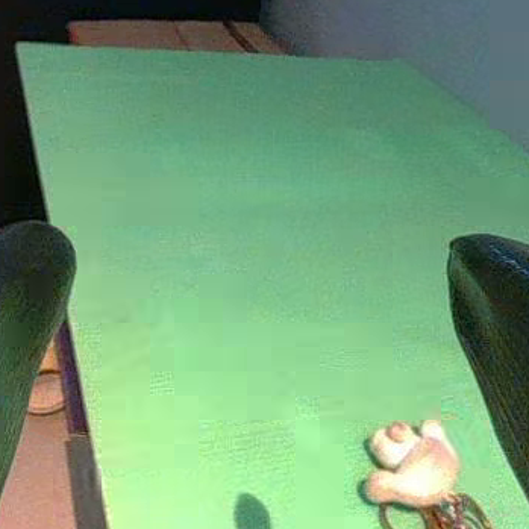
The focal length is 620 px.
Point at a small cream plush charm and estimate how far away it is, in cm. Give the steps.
Pixel: (419, 460)
Edges: (374, 459), (459, 468)
Apparent span = √((459 - 374)² + (468 - 459)²) = 85 px
True span ≈ 3.7 cm
Depth = focal length × true span / apparent span = 620 × 3.7 / 85 = 27.0 cm
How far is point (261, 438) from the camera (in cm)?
29.3
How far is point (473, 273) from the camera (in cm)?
9.3
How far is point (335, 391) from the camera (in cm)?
32.2
